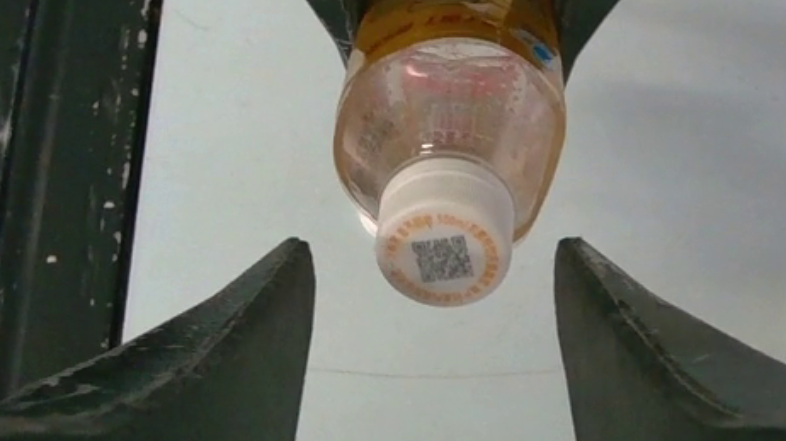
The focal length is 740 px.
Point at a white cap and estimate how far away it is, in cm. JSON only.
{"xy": [446, 205], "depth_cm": 15.1}
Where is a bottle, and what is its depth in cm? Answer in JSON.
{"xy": [451, 104], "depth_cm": 17.1}
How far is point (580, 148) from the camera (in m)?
0.472
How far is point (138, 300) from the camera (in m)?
0.383
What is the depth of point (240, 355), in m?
0.097
